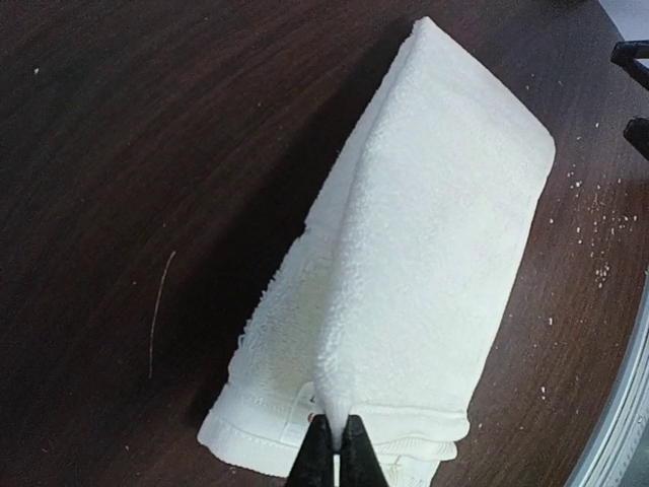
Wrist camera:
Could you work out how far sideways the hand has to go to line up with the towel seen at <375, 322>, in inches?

For the towel seen at <375, 322>: 0.6 inches right.

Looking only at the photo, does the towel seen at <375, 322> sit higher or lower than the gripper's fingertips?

In the photo, the towel seen at <375, 322> appears higher than the gripper's fingertips.

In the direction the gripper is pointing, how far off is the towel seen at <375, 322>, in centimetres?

4.9 centimetres or so.

